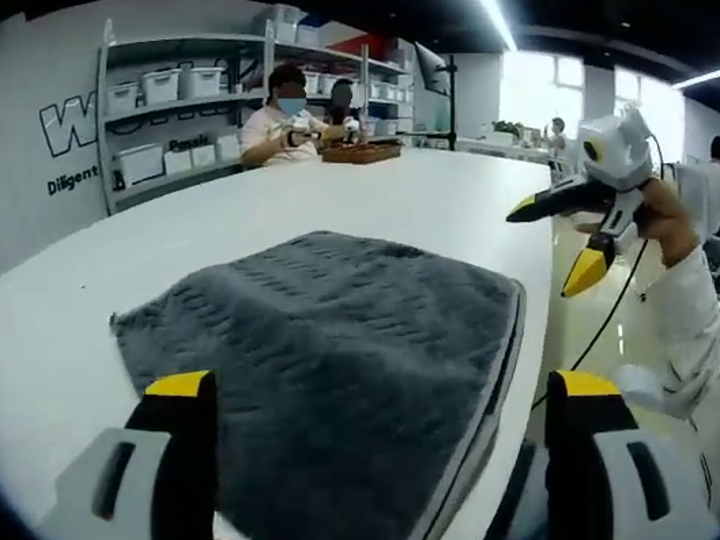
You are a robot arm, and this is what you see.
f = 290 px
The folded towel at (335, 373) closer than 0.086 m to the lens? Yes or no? no
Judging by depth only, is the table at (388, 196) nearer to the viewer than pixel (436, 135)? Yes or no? yes
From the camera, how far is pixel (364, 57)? about 3.00 m
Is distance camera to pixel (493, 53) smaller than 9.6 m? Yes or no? yes
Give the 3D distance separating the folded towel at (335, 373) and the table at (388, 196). about 0.55 m
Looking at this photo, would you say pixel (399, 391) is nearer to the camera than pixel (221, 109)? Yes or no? yes
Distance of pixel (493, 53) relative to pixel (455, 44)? about 0.78 m
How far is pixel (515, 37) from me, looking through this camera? about 3.37 m
